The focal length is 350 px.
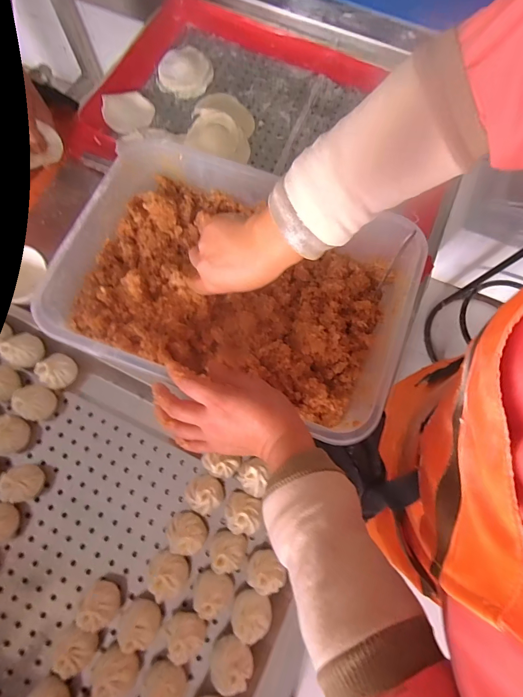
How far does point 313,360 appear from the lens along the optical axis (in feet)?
1.40

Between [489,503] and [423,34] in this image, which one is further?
[423,34]

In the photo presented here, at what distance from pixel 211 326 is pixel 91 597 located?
29.6 cm

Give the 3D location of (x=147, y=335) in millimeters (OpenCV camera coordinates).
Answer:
(-127, -15, 395)

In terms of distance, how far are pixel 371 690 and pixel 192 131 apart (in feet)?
2.22

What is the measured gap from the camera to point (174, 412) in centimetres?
32.8

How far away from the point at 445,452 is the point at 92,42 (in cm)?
171.0

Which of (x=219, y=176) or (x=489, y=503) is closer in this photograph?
(x=489, y=503)

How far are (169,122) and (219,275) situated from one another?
41.0 cm

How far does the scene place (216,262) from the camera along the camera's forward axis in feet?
1.11

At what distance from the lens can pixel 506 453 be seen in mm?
164

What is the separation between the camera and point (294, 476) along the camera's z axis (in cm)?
27.1

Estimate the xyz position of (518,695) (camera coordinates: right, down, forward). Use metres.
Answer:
(0.101, 0.136, 0.139)

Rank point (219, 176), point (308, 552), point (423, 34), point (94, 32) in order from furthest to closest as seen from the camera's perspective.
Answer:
1. point (94, 32)
2. point (423, 34)
3. point (219, 176)
4. point (308, 552)

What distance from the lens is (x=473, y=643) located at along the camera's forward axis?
0.539ft

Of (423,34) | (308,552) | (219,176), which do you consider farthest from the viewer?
(423,34)

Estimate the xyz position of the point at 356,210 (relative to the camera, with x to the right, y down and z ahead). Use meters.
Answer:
(0.069, -0.101, 0.259)

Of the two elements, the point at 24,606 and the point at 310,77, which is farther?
the point at 310,77

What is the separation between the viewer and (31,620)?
0.36 metres

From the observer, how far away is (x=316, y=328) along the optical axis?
419mm

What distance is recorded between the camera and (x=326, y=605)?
0.21 metres

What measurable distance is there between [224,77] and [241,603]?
76.9 centimetres

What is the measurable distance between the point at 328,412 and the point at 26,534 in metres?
0.35
